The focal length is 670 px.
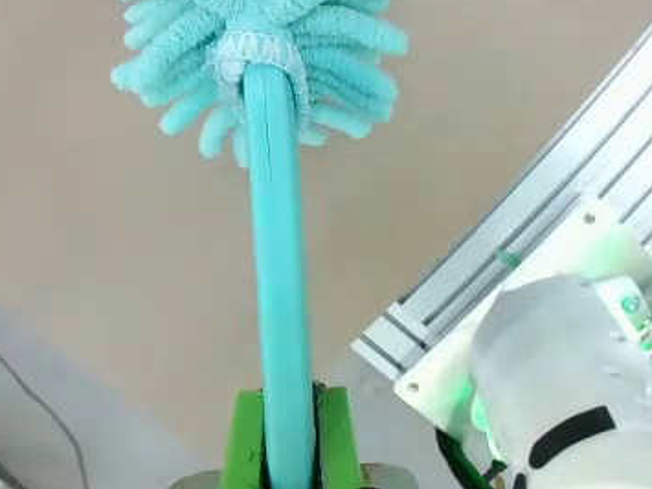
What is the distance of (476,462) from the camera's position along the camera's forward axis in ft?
1.862

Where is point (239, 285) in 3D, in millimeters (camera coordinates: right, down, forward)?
(-54, 26, 415)

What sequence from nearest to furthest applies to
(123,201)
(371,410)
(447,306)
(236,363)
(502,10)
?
(502,10) → (123,201) → (236,363) → (447,306) → (371,410)

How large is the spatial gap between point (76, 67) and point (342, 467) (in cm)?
33.5

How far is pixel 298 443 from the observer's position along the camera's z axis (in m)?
0.121

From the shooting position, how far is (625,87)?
0.482m

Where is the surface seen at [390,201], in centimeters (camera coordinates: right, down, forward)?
(3.8, -2.5, 38.8)

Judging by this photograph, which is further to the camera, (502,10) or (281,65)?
(502,10)

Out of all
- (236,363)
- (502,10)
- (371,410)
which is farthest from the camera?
(371,410)

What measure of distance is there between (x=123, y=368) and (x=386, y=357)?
23.3cm

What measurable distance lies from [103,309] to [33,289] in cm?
5.4

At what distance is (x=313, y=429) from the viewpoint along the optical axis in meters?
0.123

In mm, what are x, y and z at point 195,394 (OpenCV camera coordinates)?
(-89, 104, 446)

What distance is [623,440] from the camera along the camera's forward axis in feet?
1.125

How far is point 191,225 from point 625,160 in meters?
0.345

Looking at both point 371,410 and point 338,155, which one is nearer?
point 338,155

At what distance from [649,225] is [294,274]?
48.1cm

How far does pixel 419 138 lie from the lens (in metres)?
0.374

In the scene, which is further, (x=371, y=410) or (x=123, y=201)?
(x=371, y=410)

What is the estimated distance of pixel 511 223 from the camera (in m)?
0.529

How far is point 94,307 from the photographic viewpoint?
1.413 feet

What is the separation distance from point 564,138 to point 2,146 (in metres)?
0.414

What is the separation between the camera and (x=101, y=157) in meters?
0.394
